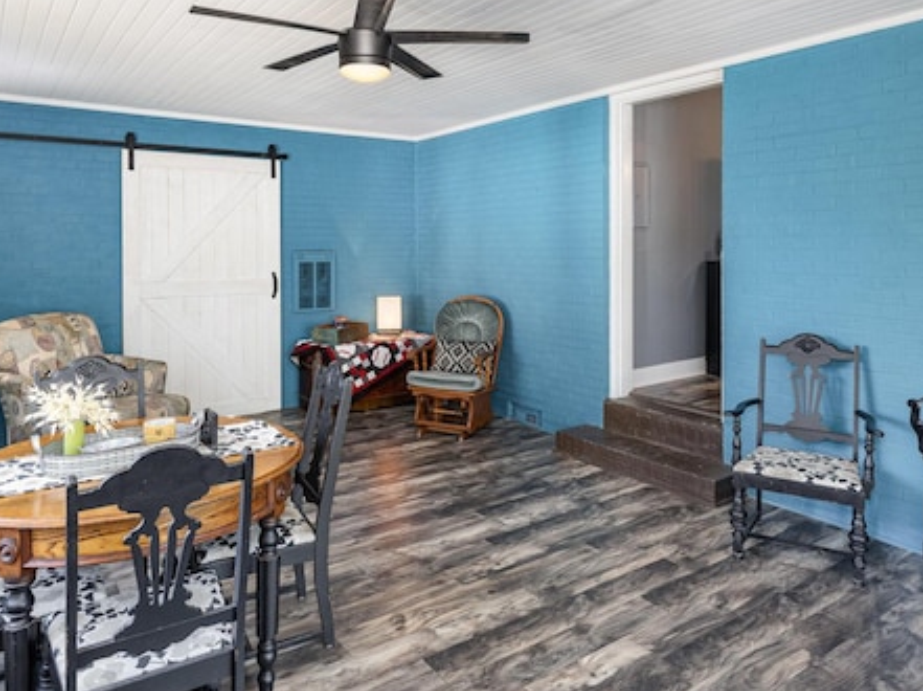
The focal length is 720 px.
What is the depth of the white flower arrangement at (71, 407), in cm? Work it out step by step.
Edges: (28, 413), (118, 417)
Physical size ≈ 30.0 cm
Size in pixels = √((118 − 28)² + (417 − 413)²) = 90 px
Distance = focal length × physical size / size in pixels = 720 × 30.0 / 90 = 240.0 cm
